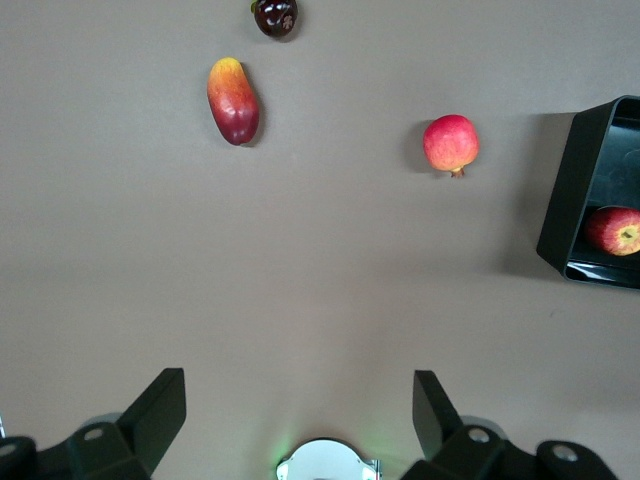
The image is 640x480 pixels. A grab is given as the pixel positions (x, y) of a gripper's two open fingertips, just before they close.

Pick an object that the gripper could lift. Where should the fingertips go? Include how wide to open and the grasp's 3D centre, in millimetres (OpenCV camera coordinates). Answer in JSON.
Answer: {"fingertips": [[208, 114], [261, 92]], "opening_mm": 87, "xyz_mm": [-131, -209, 572]}

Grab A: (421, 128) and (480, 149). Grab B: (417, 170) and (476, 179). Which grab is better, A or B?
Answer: A

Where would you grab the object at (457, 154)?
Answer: [[448, 175], [450, 110]]

